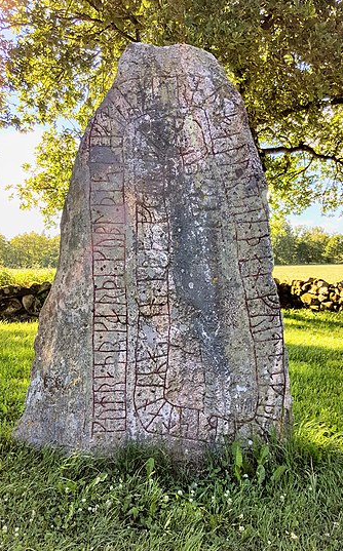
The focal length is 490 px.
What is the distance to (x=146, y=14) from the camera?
7535 mm

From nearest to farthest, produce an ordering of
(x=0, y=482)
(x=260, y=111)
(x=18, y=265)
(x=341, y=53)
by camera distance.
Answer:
(x=0, y=482) → (x=341, y=53) → (x=260, y=111) → (x=18, y=265)

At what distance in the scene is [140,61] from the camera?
3727 mm

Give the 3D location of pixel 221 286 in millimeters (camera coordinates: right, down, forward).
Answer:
(359, 81, 3521)

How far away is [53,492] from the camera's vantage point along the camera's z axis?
3.06 metres

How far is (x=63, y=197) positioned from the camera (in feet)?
43.4

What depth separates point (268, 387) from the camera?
3536 mm

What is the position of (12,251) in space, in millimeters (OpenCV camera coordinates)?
(-8741, -1302, 26891)

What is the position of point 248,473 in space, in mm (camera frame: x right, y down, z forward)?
(526, 1363, 3377)

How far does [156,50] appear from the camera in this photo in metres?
3.78

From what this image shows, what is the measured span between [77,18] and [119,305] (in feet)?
25.2

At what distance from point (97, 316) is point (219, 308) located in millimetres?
875

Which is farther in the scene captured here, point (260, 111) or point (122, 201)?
point (260, 111)

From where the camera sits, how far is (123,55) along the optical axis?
3774 millimetres

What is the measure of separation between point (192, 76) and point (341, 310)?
1073cm

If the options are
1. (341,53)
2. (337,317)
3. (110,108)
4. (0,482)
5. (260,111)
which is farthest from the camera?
(337,317)

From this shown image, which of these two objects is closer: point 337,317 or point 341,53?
point 341,53

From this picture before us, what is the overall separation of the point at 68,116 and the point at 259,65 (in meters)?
6.45

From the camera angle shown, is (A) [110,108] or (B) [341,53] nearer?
(A) [110,108]

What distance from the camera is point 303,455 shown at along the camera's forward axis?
358cm

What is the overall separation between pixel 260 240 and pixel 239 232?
0.16 m

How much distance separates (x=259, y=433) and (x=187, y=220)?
163 cm

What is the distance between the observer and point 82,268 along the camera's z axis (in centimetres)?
354
